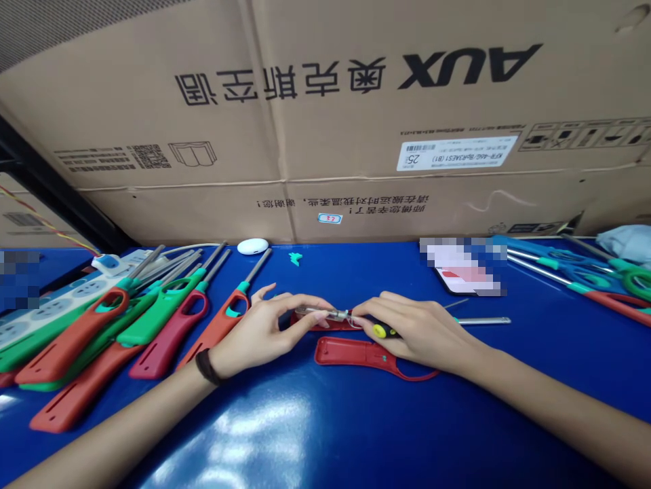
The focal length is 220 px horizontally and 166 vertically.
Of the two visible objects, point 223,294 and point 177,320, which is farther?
point 223,294

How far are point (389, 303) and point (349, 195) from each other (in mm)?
233

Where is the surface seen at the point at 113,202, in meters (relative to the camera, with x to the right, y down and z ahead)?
(-0.388, -0.101, 0.377)

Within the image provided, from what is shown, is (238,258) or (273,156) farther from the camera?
(238,258)

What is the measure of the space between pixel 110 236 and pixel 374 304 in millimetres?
541

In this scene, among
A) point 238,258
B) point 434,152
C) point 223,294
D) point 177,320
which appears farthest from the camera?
point 238,258

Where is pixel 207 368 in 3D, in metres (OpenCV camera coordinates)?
(-0.103, 0.142, 0.183)

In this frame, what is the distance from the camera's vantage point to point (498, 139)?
298 mm

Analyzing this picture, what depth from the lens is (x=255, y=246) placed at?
1.370ft

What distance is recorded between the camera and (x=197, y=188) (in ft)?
1.149

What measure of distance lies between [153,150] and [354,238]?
1.241 ft

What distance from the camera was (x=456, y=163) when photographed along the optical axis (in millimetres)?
320

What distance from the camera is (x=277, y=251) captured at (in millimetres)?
423

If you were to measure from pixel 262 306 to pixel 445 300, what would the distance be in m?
0.251

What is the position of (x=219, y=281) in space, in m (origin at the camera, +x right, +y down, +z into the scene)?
(-0.181, 0.084, 0.361)

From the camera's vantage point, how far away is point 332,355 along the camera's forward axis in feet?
0.794

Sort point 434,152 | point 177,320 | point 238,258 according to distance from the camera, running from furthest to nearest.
point 238,258 → point 434,152 → point 177,320

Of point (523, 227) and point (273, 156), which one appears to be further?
point (523, 227)

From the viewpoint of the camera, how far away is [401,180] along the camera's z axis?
13.39 inches

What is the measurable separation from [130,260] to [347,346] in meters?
0.407

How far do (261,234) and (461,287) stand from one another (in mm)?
370

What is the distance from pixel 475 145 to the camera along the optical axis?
0.302 m

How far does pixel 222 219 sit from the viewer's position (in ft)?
1.353
